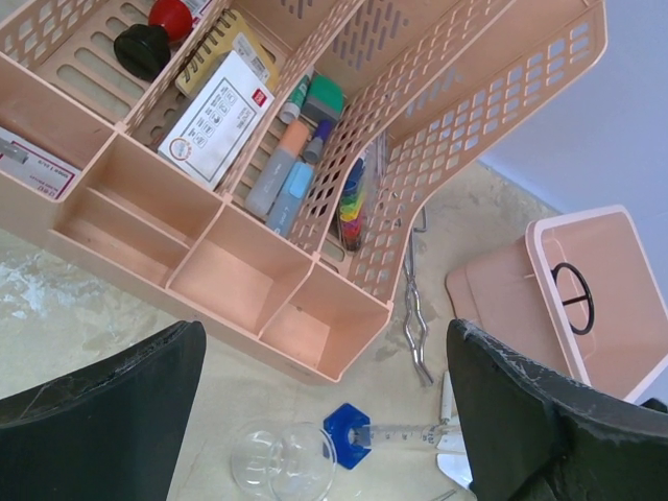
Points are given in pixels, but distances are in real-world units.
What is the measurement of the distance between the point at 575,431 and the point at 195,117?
353mm

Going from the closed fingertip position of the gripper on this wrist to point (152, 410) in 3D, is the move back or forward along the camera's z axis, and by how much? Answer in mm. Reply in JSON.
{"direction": "back", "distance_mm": 40}

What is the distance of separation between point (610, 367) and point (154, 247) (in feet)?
1.876

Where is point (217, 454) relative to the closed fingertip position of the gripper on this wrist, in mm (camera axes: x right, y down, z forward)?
(-87, 132, 199)

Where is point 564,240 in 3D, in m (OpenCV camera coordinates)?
(0.358, -0.015, 0.684)

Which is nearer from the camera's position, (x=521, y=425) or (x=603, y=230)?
(x=521, y=425)

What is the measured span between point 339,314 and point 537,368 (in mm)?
316

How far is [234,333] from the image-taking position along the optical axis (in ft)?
1.143

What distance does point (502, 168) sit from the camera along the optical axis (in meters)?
0.728

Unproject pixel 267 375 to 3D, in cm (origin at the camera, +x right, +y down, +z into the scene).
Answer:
(-5.7, 10.8, 39.0)

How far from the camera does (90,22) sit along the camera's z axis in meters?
0.384

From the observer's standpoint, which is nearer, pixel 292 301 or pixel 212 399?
pixel 212 399

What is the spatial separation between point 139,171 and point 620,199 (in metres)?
0.816

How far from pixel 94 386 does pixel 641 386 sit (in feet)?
1.891

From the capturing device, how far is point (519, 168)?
2.414 feet

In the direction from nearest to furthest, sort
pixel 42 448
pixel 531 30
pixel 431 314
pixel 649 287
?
pixel 42 448
pixel 531 30
pixel 431 314
pixel 649 287

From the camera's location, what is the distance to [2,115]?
0.310 metres

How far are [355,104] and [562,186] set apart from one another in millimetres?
472

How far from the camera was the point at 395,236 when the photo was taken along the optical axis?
0.434m

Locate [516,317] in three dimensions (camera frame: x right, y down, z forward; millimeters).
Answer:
(198, 73, 479)

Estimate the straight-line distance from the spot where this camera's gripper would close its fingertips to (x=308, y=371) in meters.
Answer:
0.238

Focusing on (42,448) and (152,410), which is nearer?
(42,448)

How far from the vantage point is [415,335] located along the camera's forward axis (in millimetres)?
508

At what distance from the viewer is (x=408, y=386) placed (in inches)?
18.91

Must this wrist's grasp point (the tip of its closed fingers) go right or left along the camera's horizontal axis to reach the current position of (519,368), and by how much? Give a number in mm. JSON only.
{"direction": "right", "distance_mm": 44}

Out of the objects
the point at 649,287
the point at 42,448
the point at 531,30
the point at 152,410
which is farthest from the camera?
the point at 649,287

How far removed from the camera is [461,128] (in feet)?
1.441
